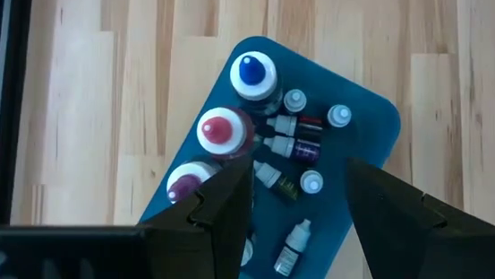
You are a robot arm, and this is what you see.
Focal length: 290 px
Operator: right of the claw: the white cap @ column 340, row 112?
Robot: Yes
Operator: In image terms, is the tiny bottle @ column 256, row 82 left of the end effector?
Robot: Yes
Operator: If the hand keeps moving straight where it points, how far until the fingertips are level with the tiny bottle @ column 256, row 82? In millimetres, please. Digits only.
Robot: 67
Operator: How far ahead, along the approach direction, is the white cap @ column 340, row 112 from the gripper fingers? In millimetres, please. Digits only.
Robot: 108
